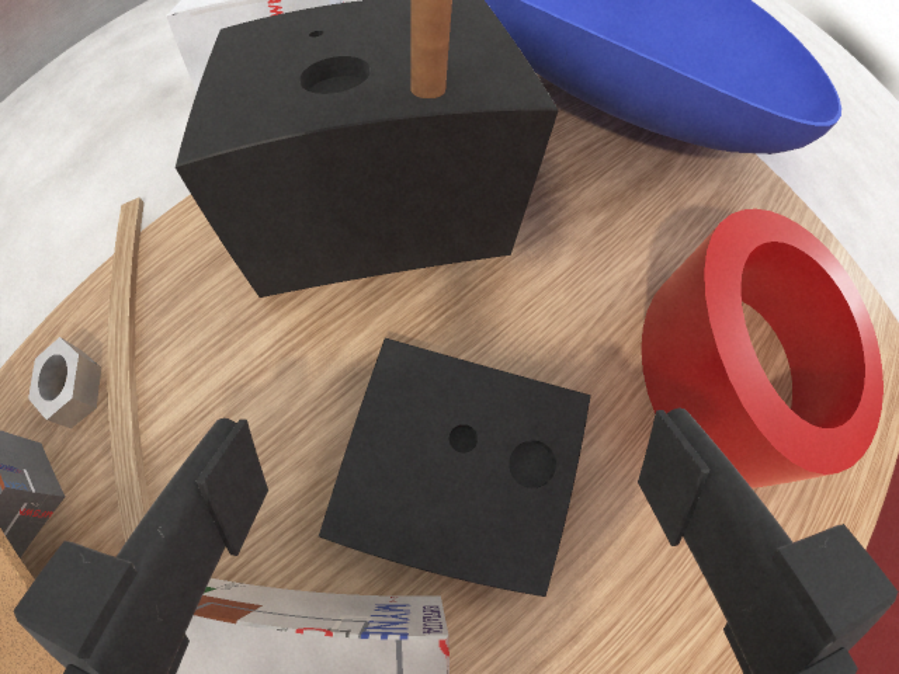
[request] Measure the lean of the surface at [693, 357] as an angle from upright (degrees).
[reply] 0
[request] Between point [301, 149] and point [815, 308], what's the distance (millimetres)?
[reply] 213
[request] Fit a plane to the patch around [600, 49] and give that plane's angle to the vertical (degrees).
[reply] 3
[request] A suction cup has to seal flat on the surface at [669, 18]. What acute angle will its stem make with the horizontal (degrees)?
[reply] 55
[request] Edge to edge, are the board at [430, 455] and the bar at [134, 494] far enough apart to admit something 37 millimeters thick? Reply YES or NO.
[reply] YES
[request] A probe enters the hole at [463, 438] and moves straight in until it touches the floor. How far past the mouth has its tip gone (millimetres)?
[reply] 6
